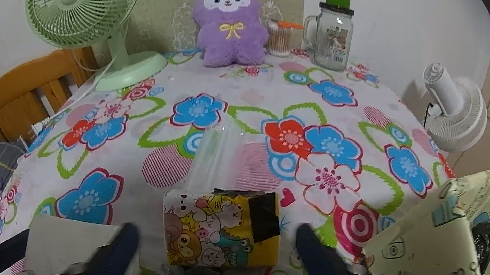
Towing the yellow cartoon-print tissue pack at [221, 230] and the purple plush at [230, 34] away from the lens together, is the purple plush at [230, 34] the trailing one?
No
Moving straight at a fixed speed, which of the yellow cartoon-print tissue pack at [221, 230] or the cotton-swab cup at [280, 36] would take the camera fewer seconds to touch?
The yellow cartoon-print tissue pack
